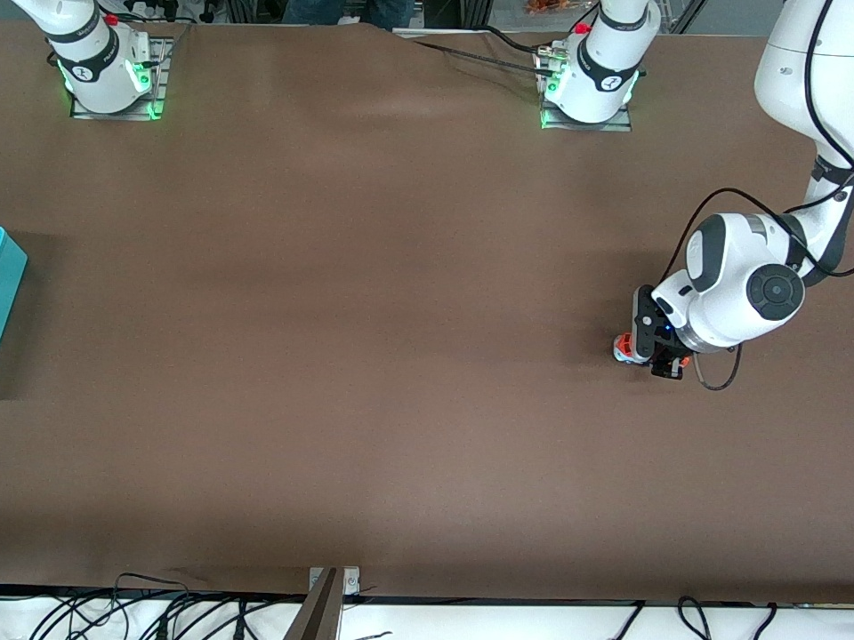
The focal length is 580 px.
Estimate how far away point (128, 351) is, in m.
1.084
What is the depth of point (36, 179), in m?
1.207
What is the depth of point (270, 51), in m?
1.298
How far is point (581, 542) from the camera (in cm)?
97.8
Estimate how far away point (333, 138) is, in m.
1.215
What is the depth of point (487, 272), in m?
1.136
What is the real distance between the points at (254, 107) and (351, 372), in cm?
62.2
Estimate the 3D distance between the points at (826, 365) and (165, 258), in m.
1.271
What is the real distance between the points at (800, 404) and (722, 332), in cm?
44.4
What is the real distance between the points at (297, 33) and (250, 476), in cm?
97.2
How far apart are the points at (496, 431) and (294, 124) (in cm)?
74.9
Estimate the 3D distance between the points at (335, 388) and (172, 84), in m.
0.770
